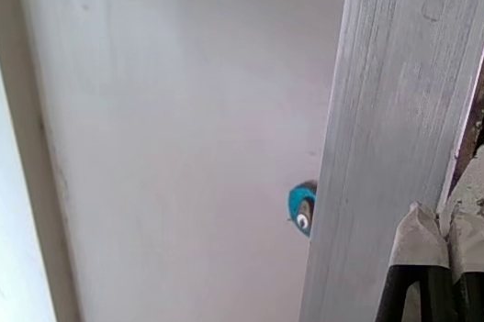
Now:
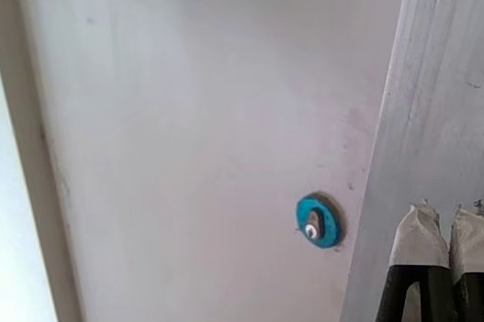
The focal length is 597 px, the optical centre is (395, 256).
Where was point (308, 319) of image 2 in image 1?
[299, 312]
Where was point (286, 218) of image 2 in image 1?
[276, 208]
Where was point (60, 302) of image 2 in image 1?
[57, 295]
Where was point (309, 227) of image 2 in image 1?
[300, 217]
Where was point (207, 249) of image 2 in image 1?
[199, 239]
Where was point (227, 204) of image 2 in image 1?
[219, 193]
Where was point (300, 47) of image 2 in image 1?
[291, 28]
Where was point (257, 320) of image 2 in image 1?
[249, 313]
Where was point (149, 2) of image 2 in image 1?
out of view
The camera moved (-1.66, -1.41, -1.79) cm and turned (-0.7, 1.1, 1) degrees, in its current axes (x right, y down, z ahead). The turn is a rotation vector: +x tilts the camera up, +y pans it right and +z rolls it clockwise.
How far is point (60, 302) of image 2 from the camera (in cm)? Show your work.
In image 1: (57, 295)
Lens distortion: small
With the camera's turn undone = (57, 295) rotated by (0.7, -1.1, -1) degrees = (43, 294)
Shift in x = 43 - 60 = -17 px
Pixels from centre = 43 - 395 = -352 px
Depth = (focal length * move right - pixels from centre * move ahead) / shift = (597 * (-1.66) - (-352) * (-1.79)) / (-17) = (-991.02 - 630.08) / (-17) = -1621.1 / (-17) = 95.4 cm
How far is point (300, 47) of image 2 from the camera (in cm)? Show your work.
In image 1: (291, 28)
Lens distortion: small
With the camera's turn undone = (291, 28) rotated by (0.7, -1.1, -1) degrees = (275, 21)
Shift in y = 21 - 47 = -26 px
Pixels from centre = 21 - 256 = -235 px
Depth = (focal length * move down - pixels from centre * move ahead) / shift = (597 * (-1.41) - (-235) * (-1.79)) / (-26) = (-841.77 - 420.65) / (-26) = -1262.42 / (-26) = 48.6 cm
